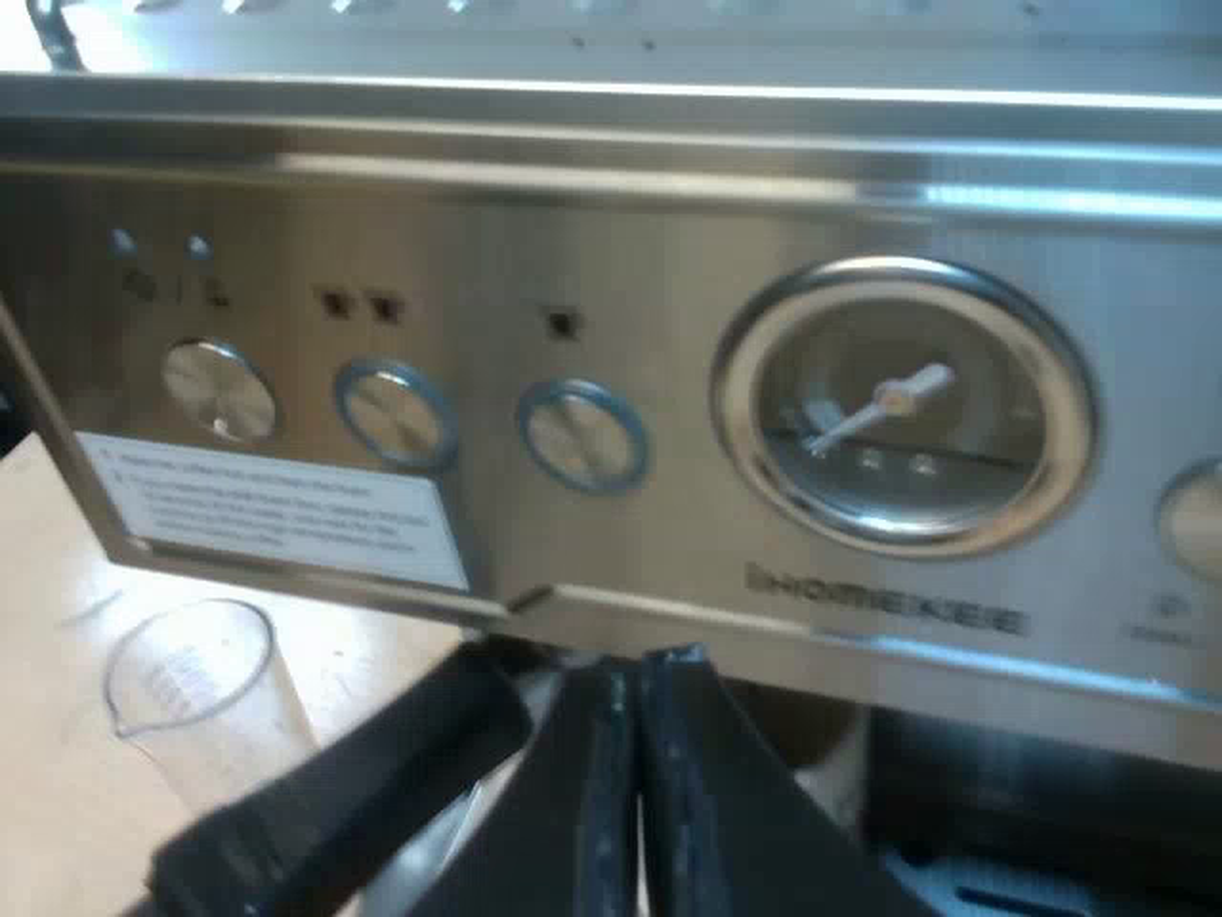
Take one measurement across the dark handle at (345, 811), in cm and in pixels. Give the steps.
Physical span ≈ 2.5 cm
Edges: (311, 758), (382, 866)
Span in pixels = √((382 - 311)² + (866 - 758)²) = 129 px
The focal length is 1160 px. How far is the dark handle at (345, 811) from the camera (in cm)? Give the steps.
Depth = focal length × physical span / span in pixels = 1160 × 2.5 / 129 = 22.5 cm
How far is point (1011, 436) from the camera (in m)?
0.15
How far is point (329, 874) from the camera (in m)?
0.21
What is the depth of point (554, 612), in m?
0.20
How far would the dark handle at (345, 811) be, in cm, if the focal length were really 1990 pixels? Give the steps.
Depth = focal length × physical span / span in pixels = 1990 × 2.5 / 129 = 38.6 cm
